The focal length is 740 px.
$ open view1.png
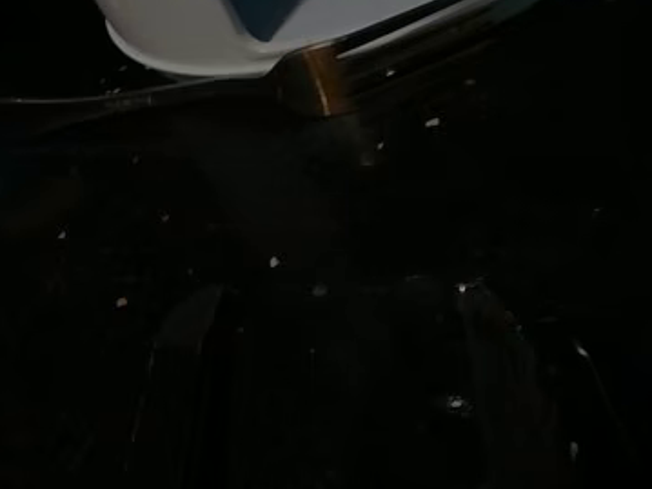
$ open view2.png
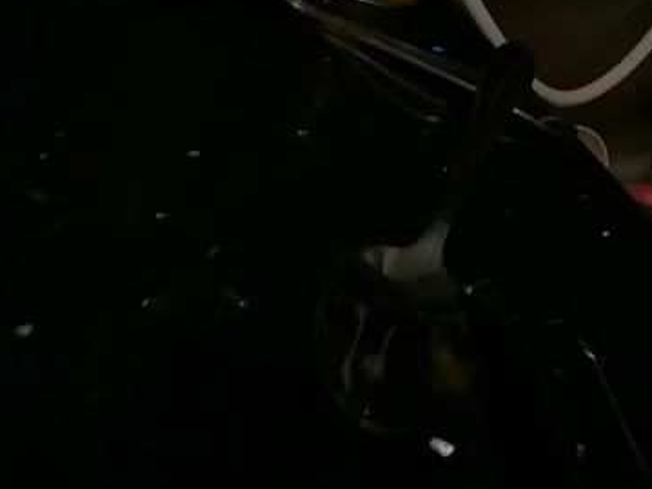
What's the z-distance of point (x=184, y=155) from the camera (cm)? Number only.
22
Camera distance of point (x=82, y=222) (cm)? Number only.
19
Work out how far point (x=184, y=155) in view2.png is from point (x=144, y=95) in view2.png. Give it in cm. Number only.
3
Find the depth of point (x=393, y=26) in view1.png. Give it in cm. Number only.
23
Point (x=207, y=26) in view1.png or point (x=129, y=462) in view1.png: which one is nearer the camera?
point (x=129, y=462) in view1.png
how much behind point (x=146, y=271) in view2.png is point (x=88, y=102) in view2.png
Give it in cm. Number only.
4
